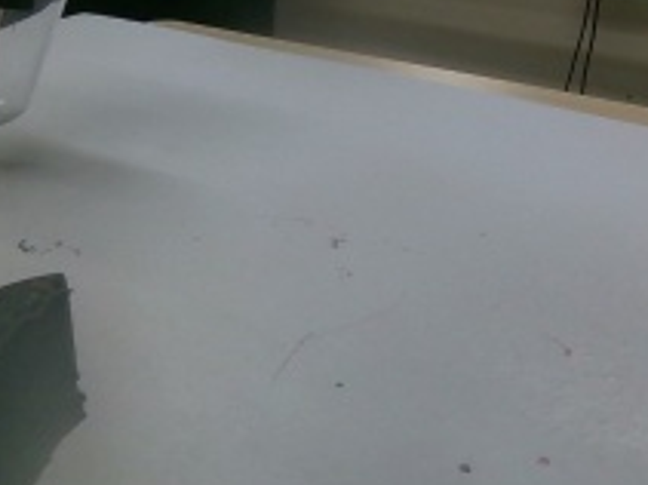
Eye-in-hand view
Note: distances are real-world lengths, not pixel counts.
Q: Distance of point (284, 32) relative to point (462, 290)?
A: 166.0 centimetres.
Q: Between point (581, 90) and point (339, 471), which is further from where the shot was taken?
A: Point (581, 90).
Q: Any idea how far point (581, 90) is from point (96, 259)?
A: 143.6 centimetres.
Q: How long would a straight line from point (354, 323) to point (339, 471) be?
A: 6.5 centimetres.
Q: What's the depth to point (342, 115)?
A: 41.3 centimetres.
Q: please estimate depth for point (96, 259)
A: 27.1 centimetres.
